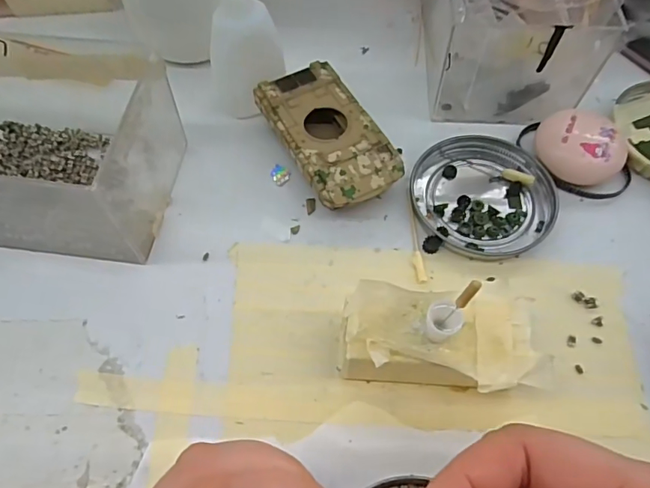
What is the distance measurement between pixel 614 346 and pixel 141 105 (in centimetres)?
25.4

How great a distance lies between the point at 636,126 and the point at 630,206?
0.06m

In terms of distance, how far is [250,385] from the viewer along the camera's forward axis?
233 mm

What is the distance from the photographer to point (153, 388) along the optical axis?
0.23 m

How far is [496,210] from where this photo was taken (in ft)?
0.92

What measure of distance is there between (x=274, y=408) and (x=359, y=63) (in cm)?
23.5

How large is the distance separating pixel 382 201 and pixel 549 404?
0.13m

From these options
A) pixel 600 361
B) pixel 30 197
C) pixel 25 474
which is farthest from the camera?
pixel 30 197

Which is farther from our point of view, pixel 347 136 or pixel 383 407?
pixel 347 136

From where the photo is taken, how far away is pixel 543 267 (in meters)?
0.26

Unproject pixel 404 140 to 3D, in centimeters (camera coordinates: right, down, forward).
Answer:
(4.9, -6.4, 30.9)

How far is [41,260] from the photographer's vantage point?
267 millimetres

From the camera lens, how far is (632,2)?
36.3 cm

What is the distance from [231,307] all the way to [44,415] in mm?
97

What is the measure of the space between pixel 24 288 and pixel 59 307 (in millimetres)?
24

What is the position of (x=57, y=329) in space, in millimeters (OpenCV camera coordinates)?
(-134, 43, 249)

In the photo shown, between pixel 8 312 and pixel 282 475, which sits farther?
pixel 8 312

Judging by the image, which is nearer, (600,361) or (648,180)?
(600,361)

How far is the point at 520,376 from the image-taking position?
20.2cm

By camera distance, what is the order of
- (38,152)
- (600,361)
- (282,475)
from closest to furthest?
1. (282,475)
2. (600,361)
3. (38,152)

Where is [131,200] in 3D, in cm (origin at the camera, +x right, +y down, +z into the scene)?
(-10.8, -2.4, 27.9)

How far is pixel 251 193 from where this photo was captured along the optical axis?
0.29 meters

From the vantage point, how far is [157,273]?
264mm
